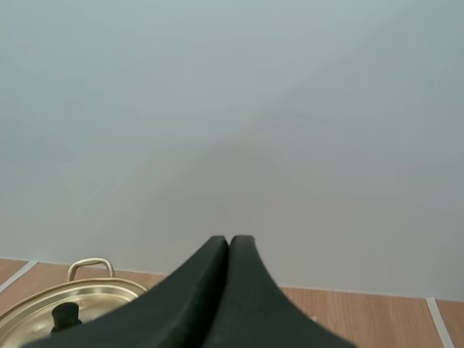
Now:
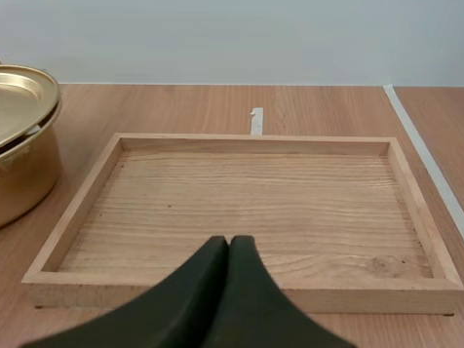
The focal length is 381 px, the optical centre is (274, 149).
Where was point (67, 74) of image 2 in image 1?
[153, 267]
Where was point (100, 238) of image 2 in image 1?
out of view
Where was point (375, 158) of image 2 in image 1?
out of view
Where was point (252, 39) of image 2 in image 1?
[309, 253]
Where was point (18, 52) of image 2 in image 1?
[119, 247]
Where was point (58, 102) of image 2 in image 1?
hidden
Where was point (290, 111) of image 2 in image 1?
[341, 325]
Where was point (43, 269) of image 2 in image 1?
out of view
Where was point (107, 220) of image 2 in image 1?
out of view
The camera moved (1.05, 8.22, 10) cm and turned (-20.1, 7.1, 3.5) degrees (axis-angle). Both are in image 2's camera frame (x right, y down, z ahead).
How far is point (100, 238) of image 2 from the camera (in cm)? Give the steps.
Match in image 1: out of view, so can't triangulate
Depth by eye ≈ 26.6 cm
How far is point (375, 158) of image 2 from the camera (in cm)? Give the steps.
Match in image 1: out of view, so can't triangulate
Depth by eye ≈ 34.3 cm
